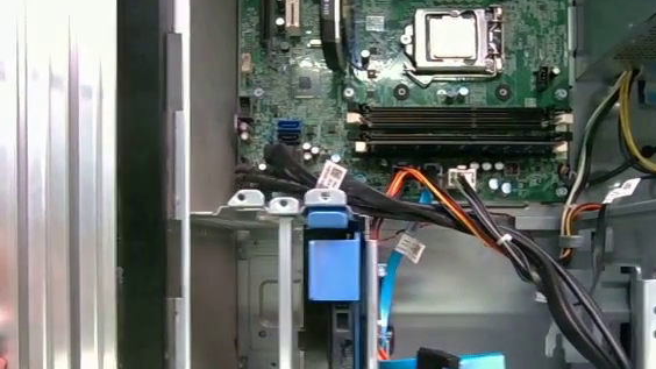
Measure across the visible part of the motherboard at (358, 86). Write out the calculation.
True size ≈ 24.4 cm
Edges: (240, 86), (569, 86)
Size in pixels = 569 - 240 = 329 px
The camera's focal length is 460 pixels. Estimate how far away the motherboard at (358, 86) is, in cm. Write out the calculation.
Depth = focal length · true size / size in pixels = 460 · 24.4 / 329 = 34.1 cm
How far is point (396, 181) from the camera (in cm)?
30.2
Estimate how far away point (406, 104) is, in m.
0.339
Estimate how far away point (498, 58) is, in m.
0.337
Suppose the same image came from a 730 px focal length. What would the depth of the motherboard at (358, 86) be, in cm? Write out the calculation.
Depth = focal length · true size / size in pixels = 730 · 24.4 / 329 = 54.1 cm
